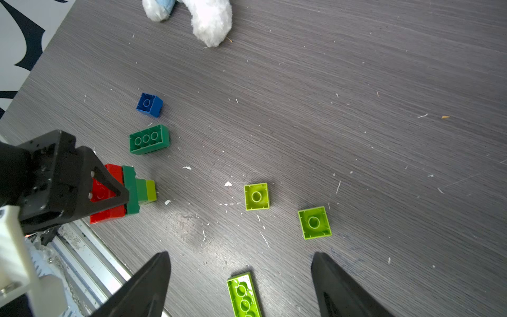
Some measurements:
> In this wrist photo, which way must the dark green oblong brick located at (149,139) be shifted sideways to sit at the horizontal centre?
A) right B) left
A
> On screen, must the lime oblong brick located at (244,296) move down or up to reach the blue brick located at (149,105)?
A) up B) down
A
> So, are my fingers currently left of the blue brick located at (149,105)?
A) No B) Yes
A
> The part-built carrot left of the hand?
A) No B) Yes
B
